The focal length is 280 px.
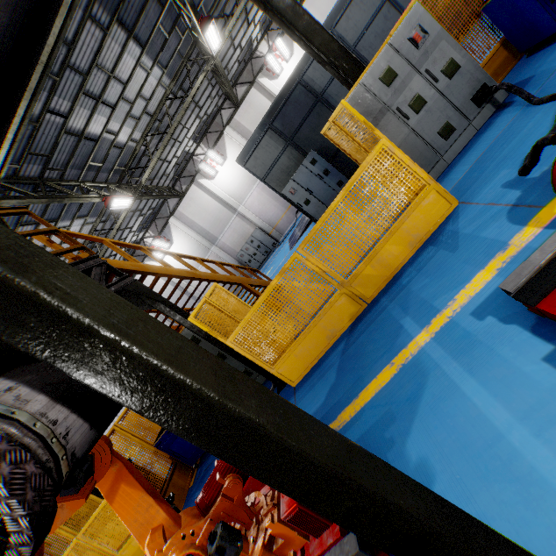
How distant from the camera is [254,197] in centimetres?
2166

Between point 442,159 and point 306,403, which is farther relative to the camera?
point 442,159

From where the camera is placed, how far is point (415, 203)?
413cm

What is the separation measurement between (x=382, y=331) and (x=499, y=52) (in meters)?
5.88

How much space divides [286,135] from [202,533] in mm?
12404

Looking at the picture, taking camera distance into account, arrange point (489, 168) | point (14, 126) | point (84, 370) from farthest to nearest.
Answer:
point (14, 126), point (489, 168), point (84, 370)

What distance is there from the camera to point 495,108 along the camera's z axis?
4.89 metres

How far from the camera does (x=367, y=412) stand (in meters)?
3.16

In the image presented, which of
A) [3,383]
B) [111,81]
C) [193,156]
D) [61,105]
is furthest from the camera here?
[193,156]

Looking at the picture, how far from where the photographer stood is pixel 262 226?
22.1 metres

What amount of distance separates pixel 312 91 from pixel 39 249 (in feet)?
42.2

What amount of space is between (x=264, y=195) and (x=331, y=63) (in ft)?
51.7

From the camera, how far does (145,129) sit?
531 inches

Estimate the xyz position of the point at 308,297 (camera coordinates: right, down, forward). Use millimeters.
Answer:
(498, 324, 4600)

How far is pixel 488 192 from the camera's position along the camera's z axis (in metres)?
3.69

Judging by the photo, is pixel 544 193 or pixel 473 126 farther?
pixel 473 126

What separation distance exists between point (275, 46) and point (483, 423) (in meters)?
22.7

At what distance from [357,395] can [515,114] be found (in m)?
4.84

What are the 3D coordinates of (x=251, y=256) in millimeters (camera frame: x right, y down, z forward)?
(-2118, -1706, 22320)

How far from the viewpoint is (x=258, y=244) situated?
2204 cm

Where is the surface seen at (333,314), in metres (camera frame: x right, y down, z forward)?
(0.93, 0.61, 4.68)

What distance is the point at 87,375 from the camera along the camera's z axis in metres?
0.78

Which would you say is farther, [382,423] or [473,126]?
[473,126]
